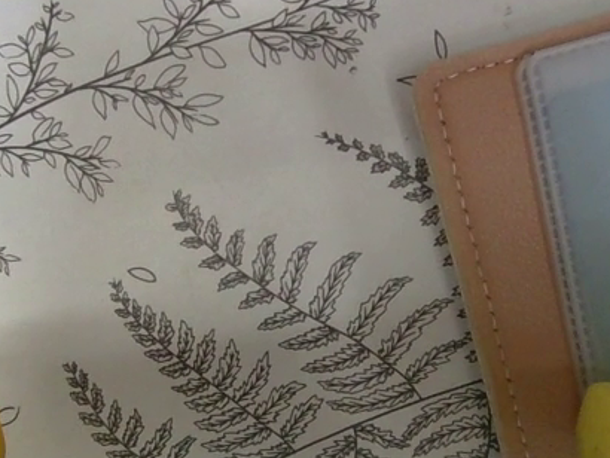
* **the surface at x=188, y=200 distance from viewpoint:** 4.0 inches
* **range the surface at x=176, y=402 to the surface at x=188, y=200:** 1.5 inches
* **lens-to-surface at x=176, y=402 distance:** 4.2 inches
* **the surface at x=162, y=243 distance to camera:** 4.1 inches
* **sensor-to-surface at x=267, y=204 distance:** 4.0 inches
